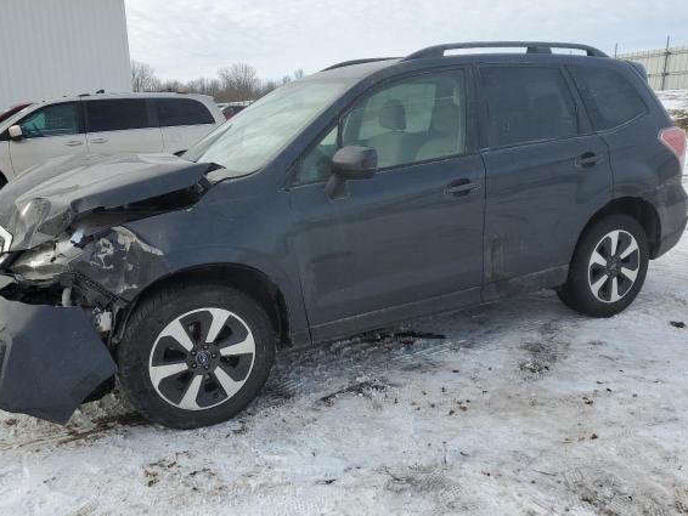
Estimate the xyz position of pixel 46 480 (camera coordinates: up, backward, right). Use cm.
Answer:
(-97, -264, -130)

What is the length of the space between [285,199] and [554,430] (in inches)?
70.0

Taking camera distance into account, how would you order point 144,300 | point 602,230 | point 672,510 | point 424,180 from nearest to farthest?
point 672,510 → point 144,300 → point 424,180 → point 602,230

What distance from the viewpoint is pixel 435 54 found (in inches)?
148

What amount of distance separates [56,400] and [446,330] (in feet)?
8.50

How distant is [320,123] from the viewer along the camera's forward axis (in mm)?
3269

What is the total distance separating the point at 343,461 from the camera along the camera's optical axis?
109 inches

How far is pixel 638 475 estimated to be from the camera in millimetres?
2616

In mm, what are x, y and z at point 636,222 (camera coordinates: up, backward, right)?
(253, -4334, 2096)

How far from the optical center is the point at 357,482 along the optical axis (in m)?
2.61

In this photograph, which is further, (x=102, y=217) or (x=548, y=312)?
(x=548, y=312)

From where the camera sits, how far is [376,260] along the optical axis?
3.35 m

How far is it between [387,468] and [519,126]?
233 centimetres

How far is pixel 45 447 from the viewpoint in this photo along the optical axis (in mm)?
2877

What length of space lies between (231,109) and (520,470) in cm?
1284

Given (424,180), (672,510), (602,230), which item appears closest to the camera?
(672,510)

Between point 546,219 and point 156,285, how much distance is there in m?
2.47

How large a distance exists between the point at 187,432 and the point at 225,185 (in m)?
1.25

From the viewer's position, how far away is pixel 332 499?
2.50m

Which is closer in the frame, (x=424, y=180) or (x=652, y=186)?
(x=424, y=180)

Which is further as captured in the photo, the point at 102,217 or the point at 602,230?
the point at 602,230

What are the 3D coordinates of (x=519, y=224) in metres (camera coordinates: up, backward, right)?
(0.21, -3.80, 1.11)

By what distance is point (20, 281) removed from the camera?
2699 millimetres
